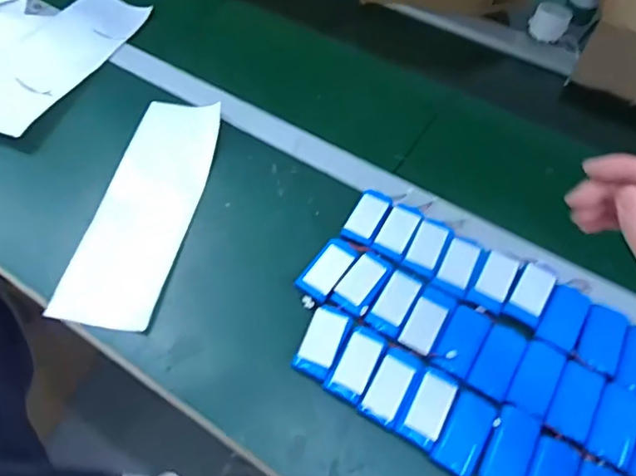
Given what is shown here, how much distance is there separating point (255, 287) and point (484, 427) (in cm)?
25.9

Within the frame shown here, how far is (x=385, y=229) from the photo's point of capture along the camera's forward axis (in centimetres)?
58.6

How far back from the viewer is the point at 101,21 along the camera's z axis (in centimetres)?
78.6

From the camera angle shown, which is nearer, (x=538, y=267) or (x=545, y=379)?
(x=545, y=379)

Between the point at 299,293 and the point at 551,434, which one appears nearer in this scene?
the point at 551,434

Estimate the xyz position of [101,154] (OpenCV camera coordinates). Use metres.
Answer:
(-0.296, -0.115, 0.734)

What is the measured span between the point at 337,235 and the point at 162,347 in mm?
212

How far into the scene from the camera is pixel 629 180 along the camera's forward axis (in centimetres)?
32.8

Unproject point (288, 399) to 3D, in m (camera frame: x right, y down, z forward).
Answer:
(-0.027, 0.151, 0.521)

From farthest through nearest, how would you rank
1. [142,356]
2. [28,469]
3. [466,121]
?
1. [466,121]
2. [142,356]
3. [28,469]

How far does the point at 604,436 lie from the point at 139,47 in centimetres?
73.9

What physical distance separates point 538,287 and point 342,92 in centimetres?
36.8

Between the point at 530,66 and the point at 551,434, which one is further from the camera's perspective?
the point at 530,66

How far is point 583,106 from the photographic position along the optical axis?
2.412 ft

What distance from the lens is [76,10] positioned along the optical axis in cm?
79.2

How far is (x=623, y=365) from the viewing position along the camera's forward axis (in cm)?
50.5

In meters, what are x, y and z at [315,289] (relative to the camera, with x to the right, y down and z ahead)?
(-0.002, 0.052, 0.551)

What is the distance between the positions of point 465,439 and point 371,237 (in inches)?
8.36

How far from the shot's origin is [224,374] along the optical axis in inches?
21.23

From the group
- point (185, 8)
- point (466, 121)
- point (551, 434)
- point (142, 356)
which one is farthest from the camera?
point (185, 8)

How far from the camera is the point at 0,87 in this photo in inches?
26.60

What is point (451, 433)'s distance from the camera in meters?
0.49
